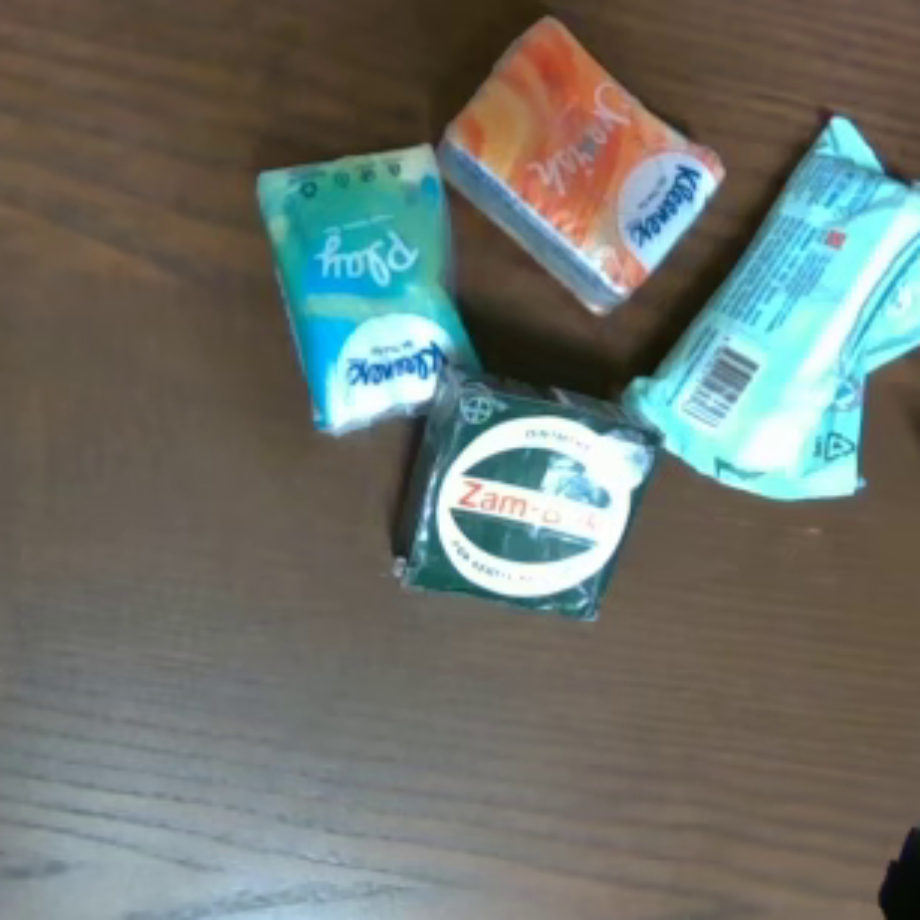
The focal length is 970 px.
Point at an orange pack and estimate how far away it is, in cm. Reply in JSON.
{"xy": [586, 177], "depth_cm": 28.3}
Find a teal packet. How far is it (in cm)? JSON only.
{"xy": [870, 267], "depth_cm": 29.0}
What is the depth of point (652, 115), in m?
0.32
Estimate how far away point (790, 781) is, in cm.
32.7
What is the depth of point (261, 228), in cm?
30.4
